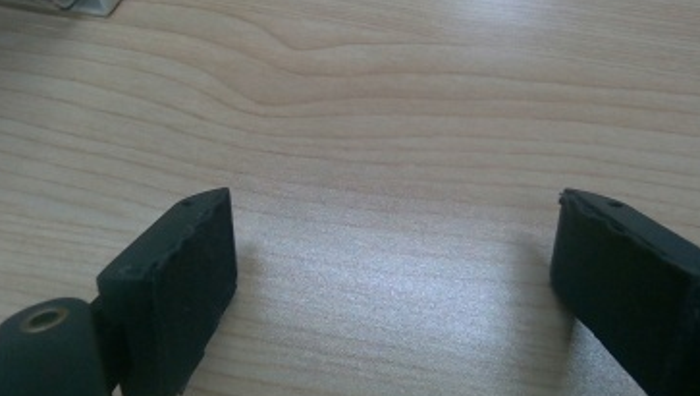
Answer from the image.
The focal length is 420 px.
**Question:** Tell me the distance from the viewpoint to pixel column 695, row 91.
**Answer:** 0.131 meters.

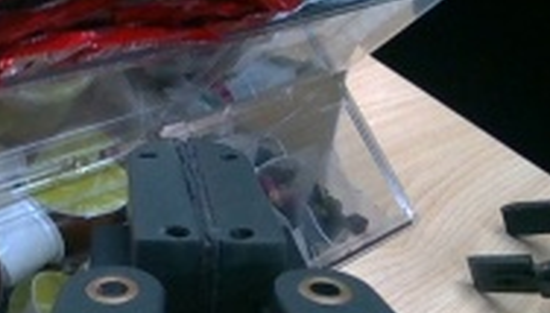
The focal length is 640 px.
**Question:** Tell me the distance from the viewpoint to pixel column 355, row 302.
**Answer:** 0.077 meters.

